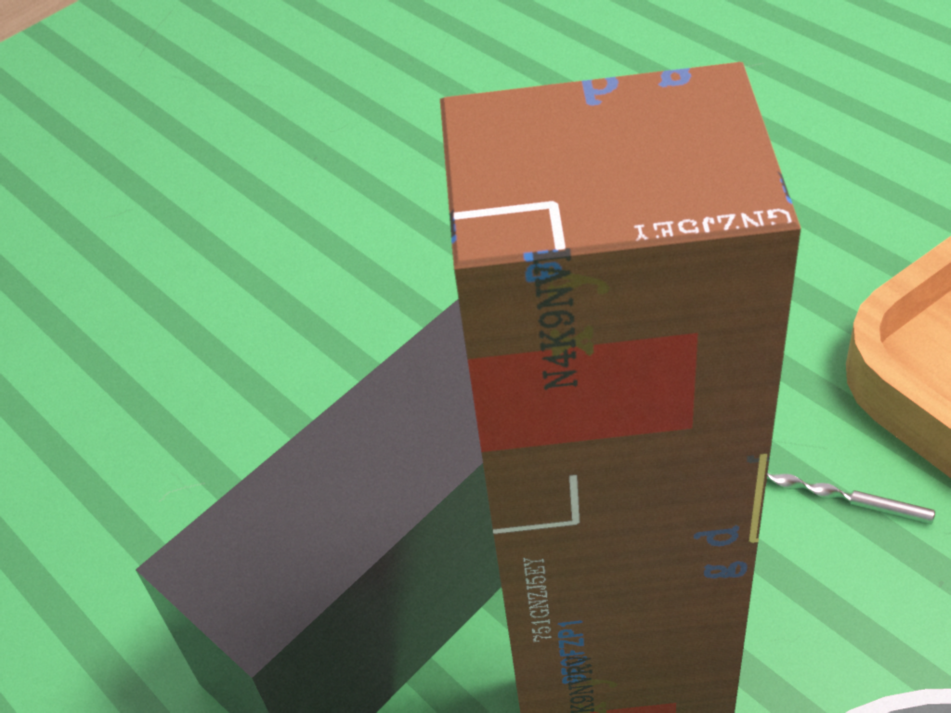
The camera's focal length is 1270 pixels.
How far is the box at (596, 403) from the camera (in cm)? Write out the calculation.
Real size ≈ 4.9 cm
Opposite edges: (477, 418), (779, 382)
Apparent size = √((779 - 477)² + (418 - 382)²) = 304 px
Depth = focal length · real size / apparent size = 1270 · 4.9 / 304 = 20.5 cm
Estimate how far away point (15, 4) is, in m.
2.367
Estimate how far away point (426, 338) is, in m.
0.359
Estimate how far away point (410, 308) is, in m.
0.453
